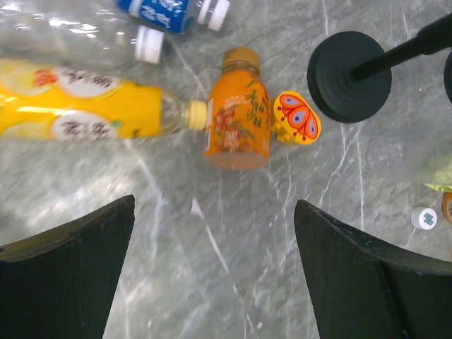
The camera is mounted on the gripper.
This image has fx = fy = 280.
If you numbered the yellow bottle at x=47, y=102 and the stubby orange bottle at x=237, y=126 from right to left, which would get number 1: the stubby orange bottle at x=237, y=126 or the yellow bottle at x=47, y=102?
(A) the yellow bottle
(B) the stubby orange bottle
(B)
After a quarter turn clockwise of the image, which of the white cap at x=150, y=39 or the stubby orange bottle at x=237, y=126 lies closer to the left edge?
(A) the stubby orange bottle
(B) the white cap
(A)
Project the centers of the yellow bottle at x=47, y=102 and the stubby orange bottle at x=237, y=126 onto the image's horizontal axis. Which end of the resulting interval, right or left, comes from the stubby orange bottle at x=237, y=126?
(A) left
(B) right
(B)
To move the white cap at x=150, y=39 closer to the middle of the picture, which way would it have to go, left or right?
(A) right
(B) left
(A)
